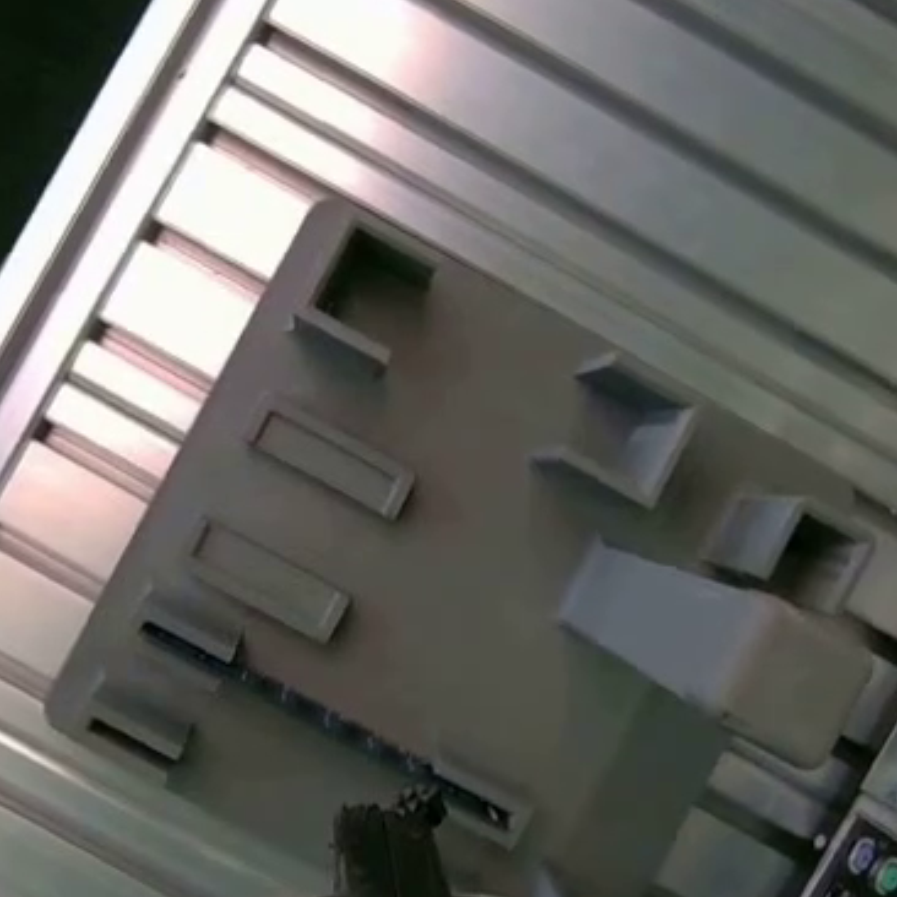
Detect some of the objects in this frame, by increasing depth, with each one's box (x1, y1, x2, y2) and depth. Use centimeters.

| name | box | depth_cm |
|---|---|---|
| gray plastic block | [559, 542, 872, 767] | 19.8 |
| gray plastic block | [532, 353, 696, 507] | 32.5 |
| gray plastic block | [706, 493, 872, 615] | 32.6 |
| gray plastic block | [248, 397, 414, 520] | 32.6 |
| gray plastic block | [292, 235, 434, 377] | 33.5 |

